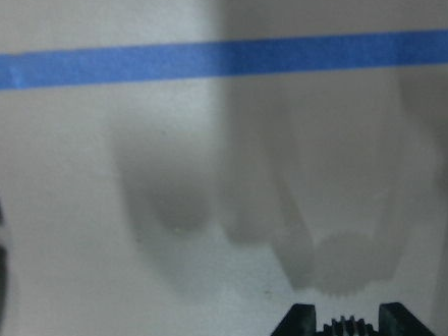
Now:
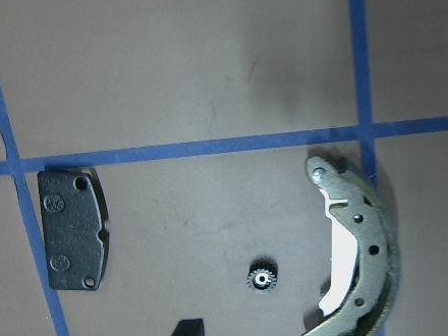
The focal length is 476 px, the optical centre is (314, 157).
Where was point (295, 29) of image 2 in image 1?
out of view
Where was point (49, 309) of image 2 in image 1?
out of view
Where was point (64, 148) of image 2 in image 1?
out of view
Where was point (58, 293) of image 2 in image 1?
out of view
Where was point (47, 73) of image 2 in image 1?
out of view
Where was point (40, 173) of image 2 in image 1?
out of view
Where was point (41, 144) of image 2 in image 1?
out of view
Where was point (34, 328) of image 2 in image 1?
out of view
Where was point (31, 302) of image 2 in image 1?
out of view
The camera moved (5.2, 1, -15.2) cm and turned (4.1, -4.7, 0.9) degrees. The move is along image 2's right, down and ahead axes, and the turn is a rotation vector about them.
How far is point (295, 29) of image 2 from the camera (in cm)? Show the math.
Same point in image 1: out of view, so can't triangulate
Depth: about 28.1 cm
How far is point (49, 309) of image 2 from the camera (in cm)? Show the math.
Same point in image 1: out of view, so can't triangulate
Depth: about 34.3 cm
